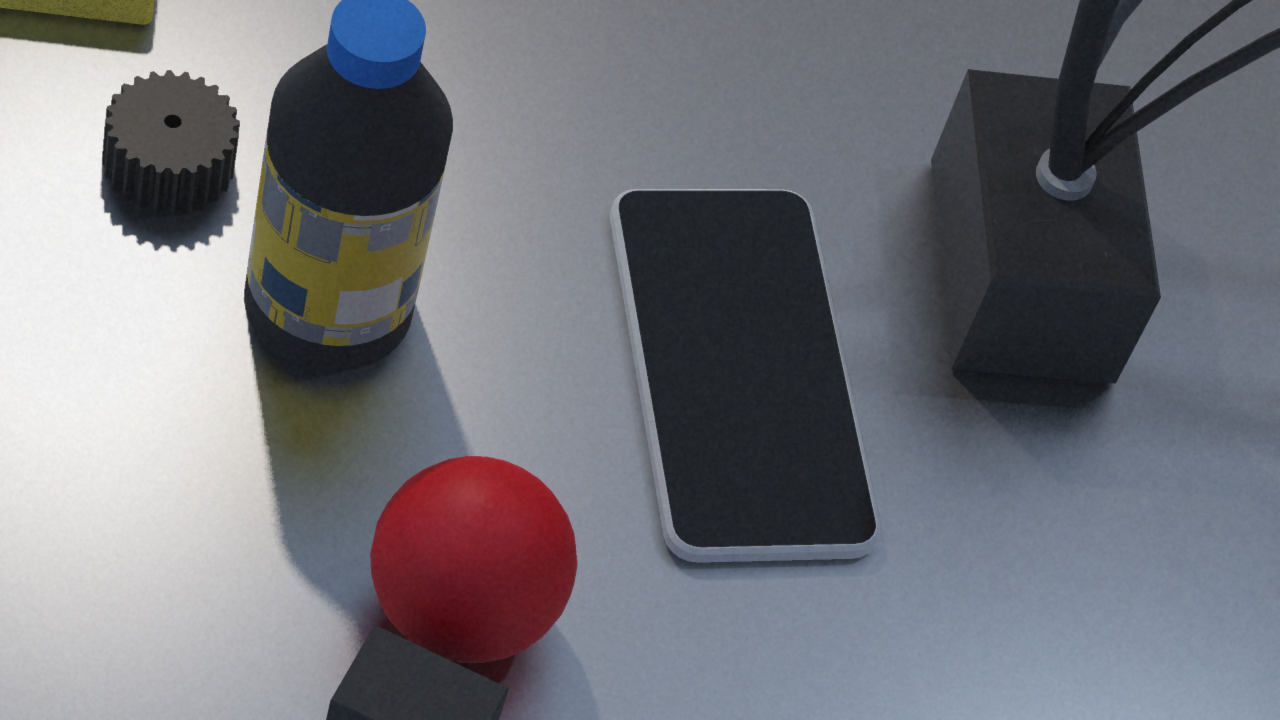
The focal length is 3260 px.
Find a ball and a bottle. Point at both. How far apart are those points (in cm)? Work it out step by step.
Ball: at (473, 559), depth ≈ 101.8 cm
Bottle: at (348, 191), depth ≈ 104.5 cm
Gap across the image ≈ 12.4 cm
Depth gap = 104.5 − 101.8 = 2.7 cm
Distance = √(gap across the image² + depth gap²) = √(12.4² + 2.7²) = 12.7 cm
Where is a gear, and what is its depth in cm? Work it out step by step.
Location: (170, 142)
Edge pixels: (103, 136), (236, 148)
Size in the image = √((236 − 103)² + (148 − 136)²) = 134 px
Physical size ≈ 4.6 cm
Depth = focal length × physical size / size in the image = 3260 × 4.6 / 134 = 111.9 cm
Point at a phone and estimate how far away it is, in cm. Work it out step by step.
Location: (742, 377)
Edge pixels: (639, 391), (843, 357)
Size in the image = √((843 − 639)² + (391 − 357)²) = 207 px
Physical size ≈ 7.7 cm
Depth = focal length × physical size / size in the image = 3260 × 7.7 / 207 = 121.3 cm
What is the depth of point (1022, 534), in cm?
113.9
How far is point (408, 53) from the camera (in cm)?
102.0
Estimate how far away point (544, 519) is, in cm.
103.2
